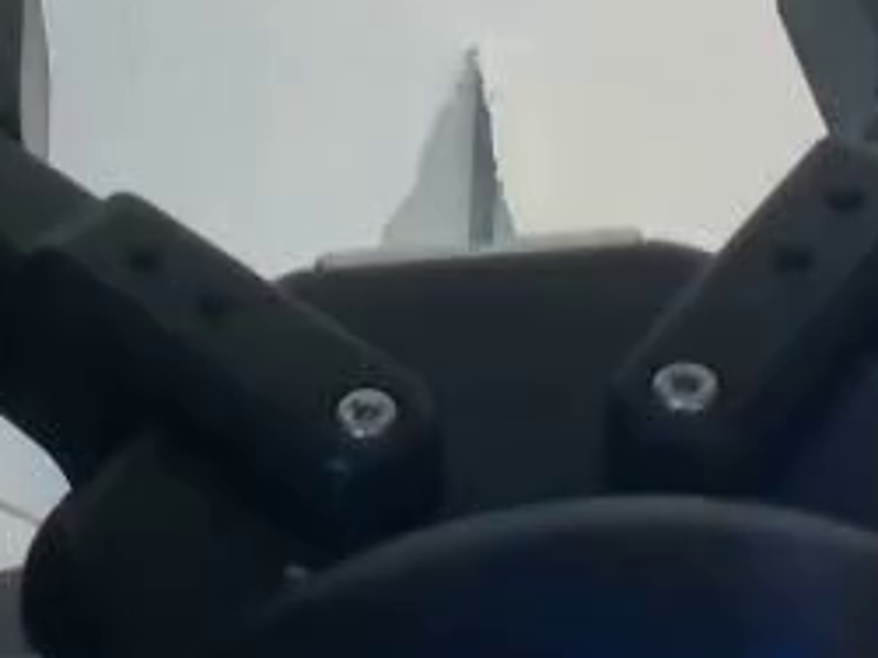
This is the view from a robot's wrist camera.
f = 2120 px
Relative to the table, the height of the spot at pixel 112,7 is 0.0 cm.
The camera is 52.6 cm above the table.
